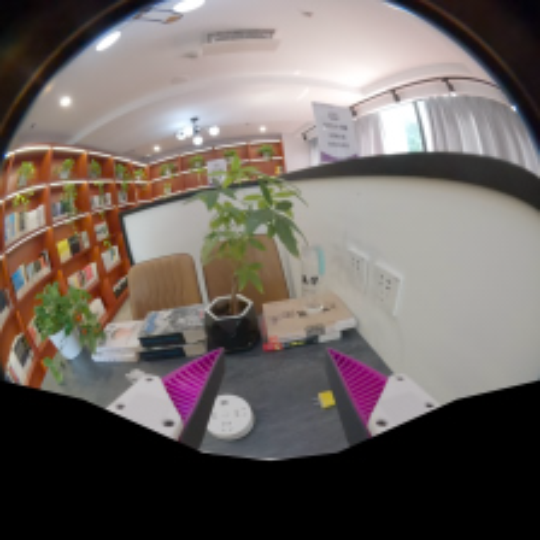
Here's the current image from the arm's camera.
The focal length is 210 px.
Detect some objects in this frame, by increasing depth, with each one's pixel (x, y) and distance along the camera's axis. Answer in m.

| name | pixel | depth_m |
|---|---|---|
| white round power strip | [230, 418] | 0.311 |
| white wall socket | [386, 283] | 0.377 |
| white wall socket | [357, 261] | 0.479 |
| white sign | [333, 124] | 0.511 |
| book | [179, 326] | 0.514 |
| book | [285, 321] | 0.553 |
| brown chair | [167, 280] | 0.971 |
| brown chair | [218, 276] | 1.040 |
| potted green plant | [266, 150] | 4.100 |

